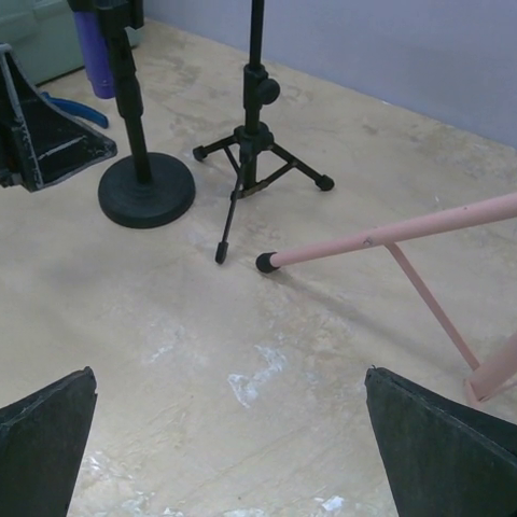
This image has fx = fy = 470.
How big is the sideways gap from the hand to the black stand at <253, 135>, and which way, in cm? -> That's 2.2 centimeters right.
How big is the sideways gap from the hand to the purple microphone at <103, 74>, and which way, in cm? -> That's 12.1 centimeters left.
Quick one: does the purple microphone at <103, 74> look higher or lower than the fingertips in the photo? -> In the photo, the purple microphone at <103, 74> appears higher than the fingertips.
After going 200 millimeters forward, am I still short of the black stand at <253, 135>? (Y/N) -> Y
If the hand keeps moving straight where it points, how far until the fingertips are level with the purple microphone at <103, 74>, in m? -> 0.368 meters along the approach axis.
